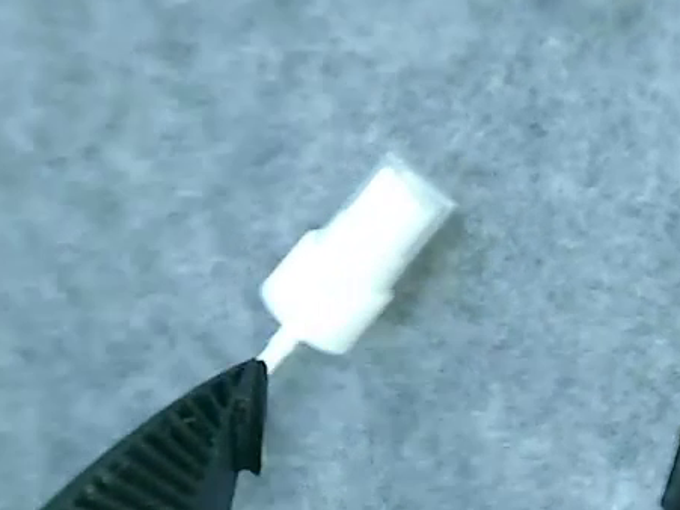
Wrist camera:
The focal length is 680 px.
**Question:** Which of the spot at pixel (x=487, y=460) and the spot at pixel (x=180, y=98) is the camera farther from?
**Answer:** The spot at pixel (x=487, y=460)

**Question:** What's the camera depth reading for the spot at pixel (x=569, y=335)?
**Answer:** 6.3 inches

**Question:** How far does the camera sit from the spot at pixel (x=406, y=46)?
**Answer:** 5.5 inches

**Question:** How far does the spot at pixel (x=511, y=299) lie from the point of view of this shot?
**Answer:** 6.3 inches

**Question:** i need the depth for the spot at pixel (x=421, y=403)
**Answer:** 6.7 inches

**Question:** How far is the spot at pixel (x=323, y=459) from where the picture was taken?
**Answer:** 7.0 inches

